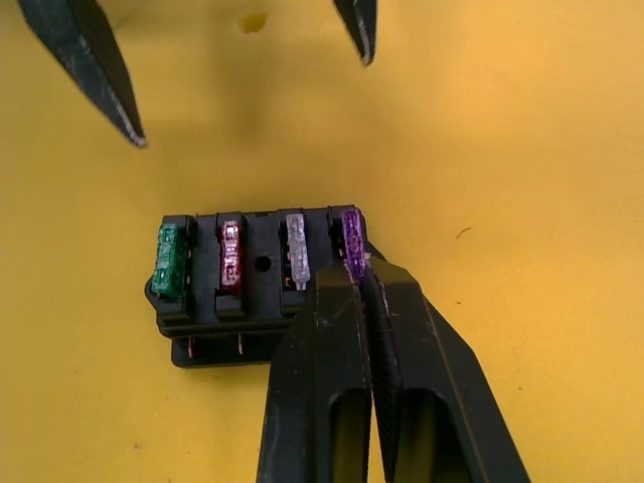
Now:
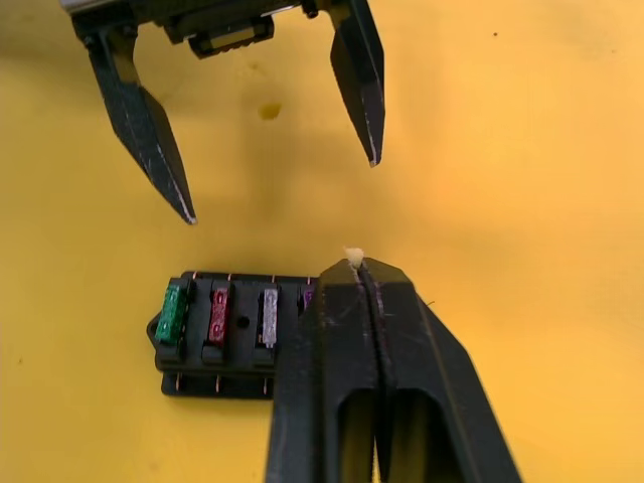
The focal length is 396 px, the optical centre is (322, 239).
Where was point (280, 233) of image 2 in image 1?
[273, 161]
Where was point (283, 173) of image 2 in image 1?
[272, 92]
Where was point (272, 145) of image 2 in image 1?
[257, 61]
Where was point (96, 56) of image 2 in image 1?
out of view
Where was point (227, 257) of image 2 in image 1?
[213, 192]
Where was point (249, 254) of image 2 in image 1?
[238, 187]
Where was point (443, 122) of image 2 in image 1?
[460, 17]
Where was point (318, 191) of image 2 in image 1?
[315, 109]
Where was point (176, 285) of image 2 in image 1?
moved
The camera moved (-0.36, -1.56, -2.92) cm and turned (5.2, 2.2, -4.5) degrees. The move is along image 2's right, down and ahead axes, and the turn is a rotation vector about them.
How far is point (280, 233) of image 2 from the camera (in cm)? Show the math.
In image 1: (273, 161)
Lens distortion: small
With the camera's turn undone = (273, 161) rotated by (-5.2, -2.2, 4.5) degrees = (263, 193)
Shift in y = 193 - 233 = -40 px
Pixels from centre = 193 - 239 = -46 px
Depth = (focal length · move down - pixels from centre · move ahead) / shift = (396 · (-1.56) - (-46) · (-2.92)) / (-40) = (-617.76 - 134.32) / (-40) = -752.08 / (-40) = 18.8 cm
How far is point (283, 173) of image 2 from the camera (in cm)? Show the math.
In image 1: (272, 92)
Lens distortion: small
With the camera's turn undone = (272, 92) rotated by (-5.2, -2.2, 4.5) degrees = (268, 127)
Shift in y = 127 - 173 = -46 px
Pixels from centre = 127 - 239 = -112 px
Depth = (focal length · move down - pixels from centre · move ahead) / shift = (396 · (-1.56) - (-112) · (-2.92)) / (-46) = (-617.76 - 327.04) / (-46) = -944.8 / (-46) = 20.5 cm
